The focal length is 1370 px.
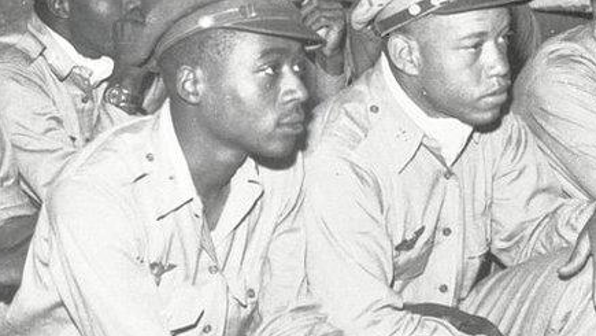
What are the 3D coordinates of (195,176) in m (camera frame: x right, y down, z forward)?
(-0.21, 0.02, 2.86)

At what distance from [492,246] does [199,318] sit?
0.96m

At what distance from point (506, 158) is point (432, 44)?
41 cm

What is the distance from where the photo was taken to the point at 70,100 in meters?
4.13

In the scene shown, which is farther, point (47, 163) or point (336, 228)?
point (47, 163)

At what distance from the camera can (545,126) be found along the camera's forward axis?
3.53 m

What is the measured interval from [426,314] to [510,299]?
0.26 meters

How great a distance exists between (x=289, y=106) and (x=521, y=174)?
2.76ft

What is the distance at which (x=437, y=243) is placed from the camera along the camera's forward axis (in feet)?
11.0

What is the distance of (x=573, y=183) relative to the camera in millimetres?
3516

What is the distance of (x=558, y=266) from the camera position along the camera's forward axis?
10.3ft

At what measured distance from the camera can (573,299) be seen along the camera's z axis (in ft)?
10.1

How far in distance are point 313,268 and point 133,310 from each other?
540 millimetres

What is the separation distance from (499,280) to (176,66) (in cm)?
100

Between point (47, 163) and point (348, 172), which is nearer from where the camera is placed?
point (348, 172)

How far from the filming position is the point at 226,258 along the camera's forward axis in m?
2.92

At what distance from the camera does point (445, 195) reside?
330 centimetres

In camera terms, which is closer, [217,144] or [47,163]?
[217,144]

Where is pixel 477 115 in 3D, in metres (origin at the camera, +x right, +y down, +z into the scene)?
(0.42, -0.12, 3.20)

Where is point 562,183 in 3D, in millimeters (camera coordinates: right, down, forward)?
(680, 39, 3507)

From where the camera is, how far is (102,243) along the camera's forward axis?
263 centimetres
